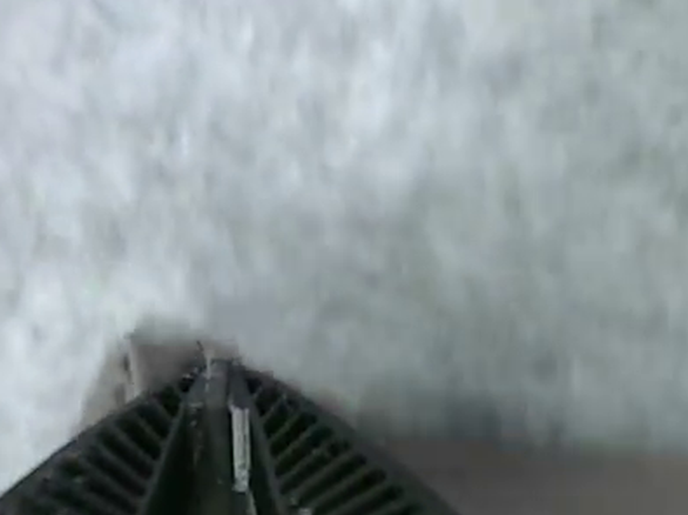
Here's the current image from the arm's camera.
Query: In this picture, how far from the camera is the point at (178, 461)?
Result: 10.7 cm.
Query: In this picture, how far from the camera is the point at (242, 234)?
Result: 11.1 cm.
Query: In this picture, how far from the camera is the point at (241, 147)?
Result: 10.6 cm.
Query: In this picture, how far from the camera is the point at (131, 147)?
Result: 10.5 cm.
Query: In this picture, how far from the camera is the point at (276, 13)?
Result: 10.1 cm.
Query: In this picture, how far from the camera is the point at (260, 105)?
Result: 10.5 cm.
